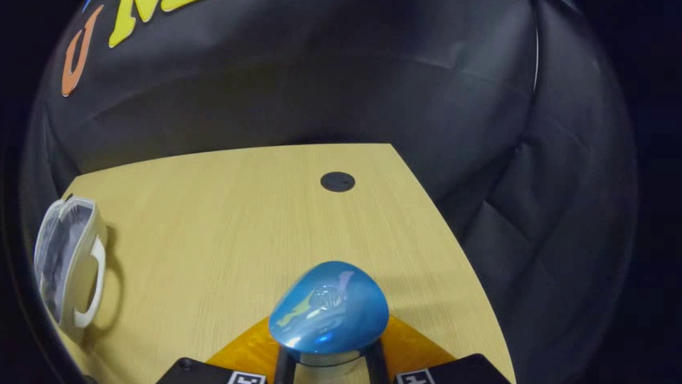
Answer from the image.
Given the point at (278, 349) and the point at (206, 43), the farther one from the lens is the point at (206, 43).
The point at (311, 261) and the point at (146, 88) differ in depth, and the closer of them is the point at (311, 261).
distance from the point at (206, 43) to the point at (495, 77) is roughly 65.4 centimetres
